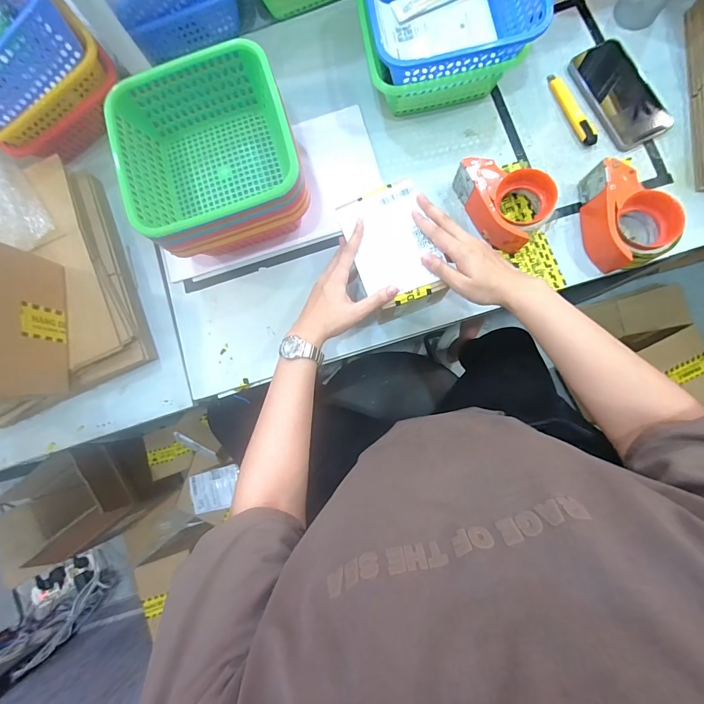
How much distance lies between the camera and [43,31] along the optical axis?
46.6 centimetres

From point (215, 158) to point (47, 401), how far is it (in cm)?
46.0

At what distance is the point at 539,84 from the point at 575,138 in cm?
11.1

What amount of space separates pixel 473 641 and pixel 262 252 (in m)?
0.54

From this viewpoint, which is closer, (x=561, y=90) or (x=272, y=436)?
(x=272, y=436)

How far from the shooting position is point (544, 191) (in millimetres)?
476

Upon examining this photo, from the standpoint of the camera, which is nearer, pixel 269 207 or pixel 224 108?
pixel 269 207

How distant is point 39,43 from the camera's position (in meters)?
0.47

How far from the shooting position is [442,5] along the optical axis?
0.52 m

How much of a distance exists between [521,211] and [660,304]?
90.3 cm

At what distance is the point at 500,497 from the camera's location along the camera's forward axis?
0.731 ft

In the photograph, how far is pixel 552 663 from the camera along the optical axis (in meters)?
0.14

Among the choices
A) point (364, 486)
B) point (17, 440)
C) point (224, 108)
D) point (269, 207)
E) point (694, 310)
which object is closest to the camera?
point (364, 486)

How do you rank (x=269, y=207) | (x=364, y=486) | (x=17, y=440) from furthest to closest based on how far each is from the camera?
(x=17, y=440) > (x=269, y=207) > (x=364, y=486)

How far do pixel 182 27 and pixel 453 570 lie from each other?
0.83 m

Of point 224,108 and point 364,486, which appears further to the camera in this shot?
point 224,108

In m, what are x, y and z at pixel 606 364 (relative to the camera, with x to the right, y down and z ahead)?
(0.251, 0.013, 0.342)

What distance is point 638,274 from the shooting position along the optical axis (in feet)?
2.66

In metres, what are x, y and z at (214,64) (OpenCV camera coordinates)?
(-0.183, -0.383, 0.462)

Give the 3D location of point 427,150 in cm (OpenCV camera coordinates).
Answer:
(12.1, -32.4, 55.7)

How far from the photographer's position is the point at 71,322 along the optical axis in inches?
20.24

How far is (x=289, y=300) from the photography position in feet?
1.82

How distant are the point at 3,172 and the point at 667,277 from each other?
1775 millimetres
